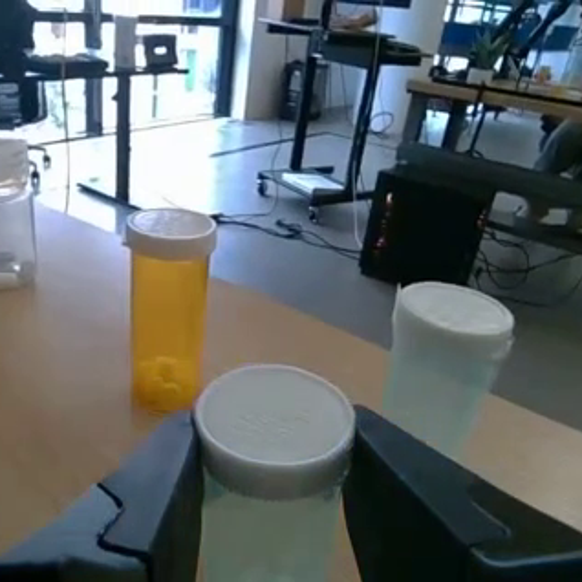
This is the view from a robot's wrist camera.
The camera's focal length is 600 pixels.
What's nearer the camera in this picture, the white cap @ (x=273, y=414) or the orange vial @ (x=167, y=235)? -> Should be the white cap.
Would a ruler show the white cap @ (x=273, y=414) as wider than 1 cm? -> Yep.
